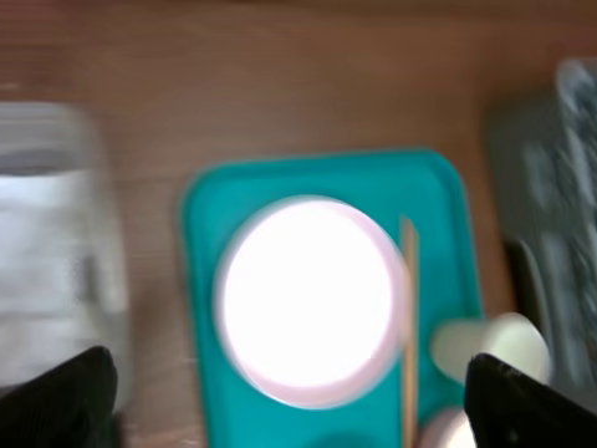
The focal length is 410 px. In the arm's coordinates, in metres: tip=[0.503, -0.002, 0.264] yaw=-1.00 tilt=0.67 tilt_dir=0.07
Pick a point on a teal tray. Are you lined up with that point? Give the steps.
Teal tray: at (394, 184)
Spot straight below the gripper: (177, 299)
Offset right in the picture ≈ 0.219 m
Offset up in the picture ≈ 0.117 m
Picture right, in the arm's axes = (cos(yaw), sin(yaw)) = (cos(-1.00), sin(-1.00)) = (0.540, -0.841)
Picture up, in the arm's axes = (-sin(yaw), cos(yaw)) = (0.841, 0.540)
Move = offset right * picture right + offset up * picture up = 0.219 * (0.540, -0.841) + 0.117 * (0.841, 0.540) = (0.217, -0.121) m
New position = tip + move = (0.503, -0.002) + (0.217, -0.121) = (0.720, -0.123) m
Length of the move = sqrt(0.217^2 + (-0.121)^2) = 0.248 m
Lined up (within 0.02 m)? 0.248 >= 0.02, so no
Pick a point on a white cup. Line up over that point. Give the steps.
White cup: at (505, 336)
Spot straight below the gripper: (177, 299)
Offset right in the picture ≈ 0.279 m
Offset up in the picture ≈ -0.033 m
Picture right, in the arm's axes = (cos(yaw), sin(yaw)) = (cos(-1.00), sin(-1.00)) = (0.540, -0.841)
Picture up, in the arm's axes = (-sin(yaw), cos(yaw)) = (0.841, 0.540)
Move = offset right * picture right + offset up * picture up = 0.279 * (0.540, -0.841) + (-0.033) * (0.841, 0.540) = (0.123, -0.252) m
New position = tip + move = (0.503, -0.002) + (0.123, -0.252) = (0.626, -0.254) m
Length of the move = sqrt(0.123^2 + (-0.252)^2) = 0.280 m
Already lined up (within 0.02 m)? 0.280 >= 0.02, so no
